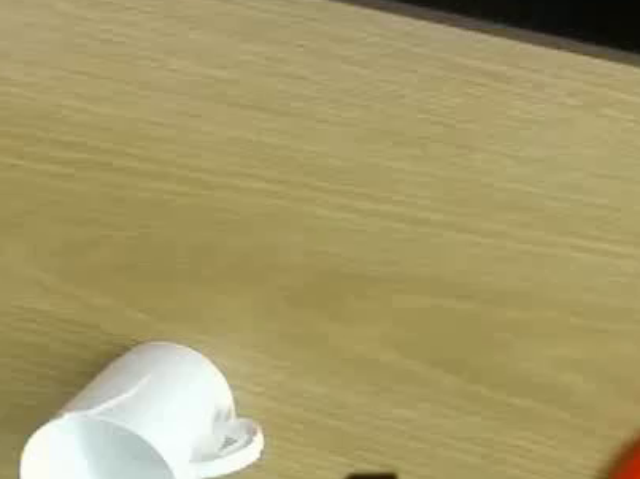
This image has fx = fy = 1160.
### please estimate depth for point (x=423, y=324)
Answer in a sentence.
Measured from the camera, point (x=423, y=324) is 53.3 cm away.

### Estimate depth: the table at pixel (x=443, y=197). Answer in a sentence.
The table at pixel (x=443, y=197) appears at a camera distance of 51.1 cm.

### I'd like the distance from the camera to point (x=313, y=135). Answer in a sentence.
From the lens, point (x=313, y=135) is about 51.7 cm away.

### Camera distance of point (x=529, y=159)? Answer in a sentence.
Point (x=529, y=159) lies at roughly 49.6 cm from the camera.

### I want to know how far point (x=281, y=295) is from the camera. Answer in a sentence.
Point (x=281, y=295) sits 54.6 cm from the camera.

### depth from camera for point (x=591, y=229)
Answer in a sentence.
From the viewpoint of this photo, point (x=591, y=229) is 49.9 cm away.

